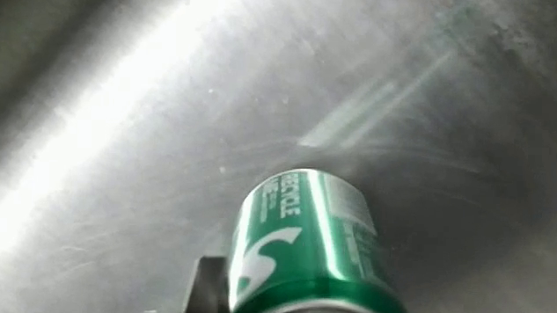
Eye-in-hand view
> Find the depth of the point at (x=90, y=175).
That's 0.248 metres.
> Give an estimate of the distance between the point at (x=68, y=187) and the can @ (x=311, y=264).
That's roughly 0.132 metres.
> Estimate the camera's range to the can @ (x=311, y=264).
Depth: 0.154 metres.
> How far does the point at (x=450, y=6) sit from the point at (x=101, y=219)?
Somewhere around 0.151 metres.
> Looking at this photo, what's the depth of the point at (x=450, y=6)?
It's roughly 0.226 metres from the lens.
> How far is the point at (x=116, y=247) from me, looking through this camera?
Maybe 0.252 metres.
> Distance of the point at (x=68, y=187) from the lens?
It's about 0.250 metres away.
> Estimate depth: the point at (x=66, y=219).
Estimated at 0.252 metres.
